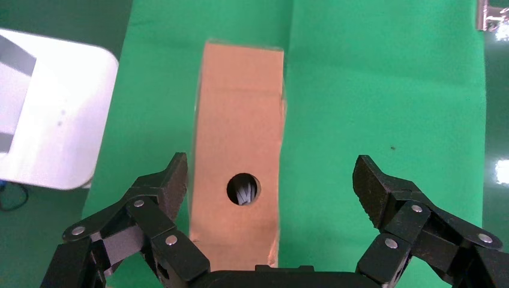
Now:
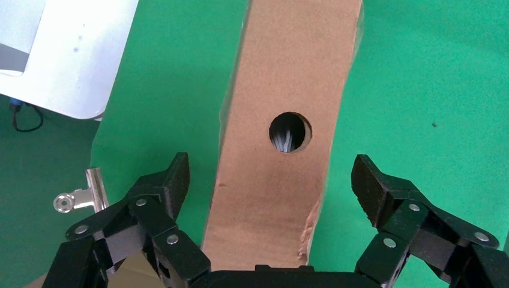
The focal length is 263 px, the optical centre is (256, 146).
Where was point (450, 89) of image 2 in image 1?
[401, 114]
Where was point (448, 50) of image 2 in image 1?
[392, 82]
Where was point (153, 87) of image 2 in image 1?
[137, 147]
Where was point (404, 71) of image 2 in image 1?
[359, 104]
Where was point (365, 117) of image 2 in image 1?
[333, 149]
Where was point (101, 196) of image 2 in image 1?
hidden
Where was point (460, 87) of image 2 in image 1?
[409, 112]
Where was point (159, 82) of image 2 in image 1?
[142, 142]
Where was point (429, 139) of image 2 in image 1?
[393, 160]
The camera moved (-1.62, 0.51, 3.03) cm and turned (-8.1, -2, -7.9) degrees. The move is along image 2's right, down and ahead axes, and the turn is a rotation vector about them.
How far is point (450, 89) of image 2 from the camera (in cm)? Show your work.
Same point in image 1: (401, 114)
Lens distortion: small
Without the rotation = (401, 114) rotated by (8.1, 2, 7.9) degrees = (422, 96)
Parallax in x = 422 - 450 = -28 px
Pixels from centre = 422 - 256 = 166 px
Depth = (focal length · move right - pixels from centre · move ahead) / parallax = (263 · (-1.62) - 166 · 3.03) / (-28) = (-426.06 - 502.98) / (-28) = -929.04 / (-28) = 33.2 cm
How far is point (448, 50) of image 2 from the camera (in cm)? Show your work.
Same point in image 1: (392, 82)
Lens distortion: small
Without the rotation = (392, 82) rotated by (8.1, 2, 7.9) degrees = (420, 61)
Parallax in x = 420 - 448 = -28 px
Pixels from centre = 420 - 256 = 164 px
Depth = (focal length · move right - pixels from centre · move ahead) / parallax = (263 · (-1.62) - 164 · 3.03) / (-28) = (-426.06 - 496.92) / (-28) = -922.98 / (-28) = 33.0 cm
